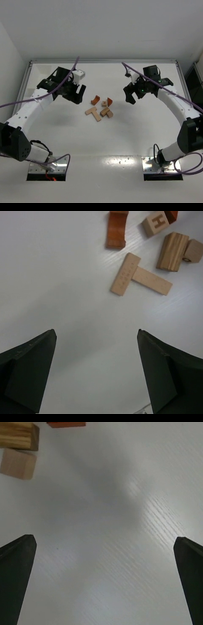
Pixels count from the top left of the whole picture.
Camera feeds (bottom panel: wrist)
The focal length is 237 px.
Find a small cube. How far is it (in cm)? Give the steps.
Location: (18, 462)
Endpoints: (1, 461), (34, 468)
Span in pixels = sqrt((34 - 1)^2 + (468 - 461)^2) = 34 px
True span ≈ 3.8 cm
Depth = focal length * true span / span in pixels = 237 * 3.8 / 34 = 26.5 cm
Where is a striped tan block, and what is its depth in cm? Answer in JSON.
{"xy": [9, 433], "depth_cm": 26.7}
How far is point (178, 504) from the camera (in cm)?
30.0
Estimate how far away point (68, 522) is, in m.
0.307
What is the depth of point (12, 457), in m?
0.271
